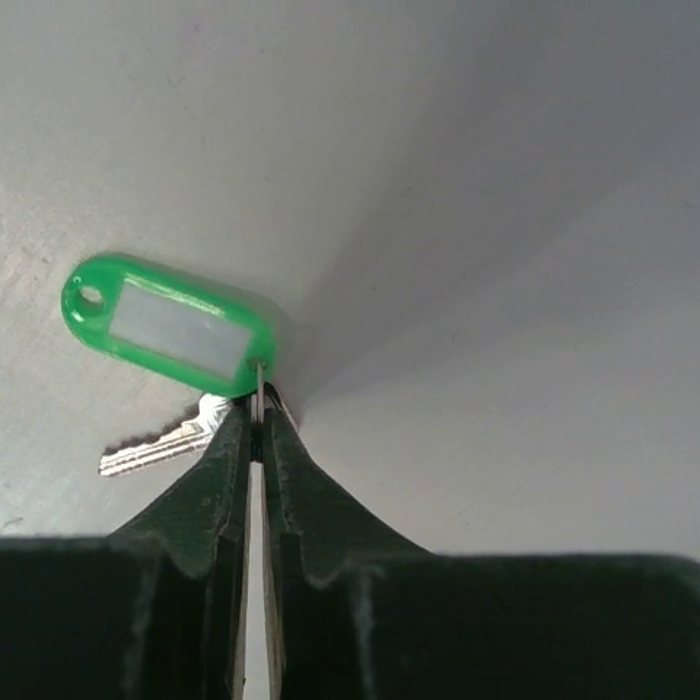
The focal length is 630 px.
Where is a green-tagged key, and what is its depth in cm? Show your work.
Position in the image: (143, 314)
Edge pixels: (66, 284), (272, 364)
Size in pixels = sqrt((272 - 66)**2 + (364 - 284)**2) = 221 px
True size ~ 5.0 cm
Depth = focal length * true size / size in pixels = 630 * 5.0 / 221 = 14.3 cm
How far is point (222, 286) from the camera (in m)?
0.140
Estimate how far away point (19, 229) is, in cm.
13.2
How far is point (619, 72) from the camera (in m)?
0.118
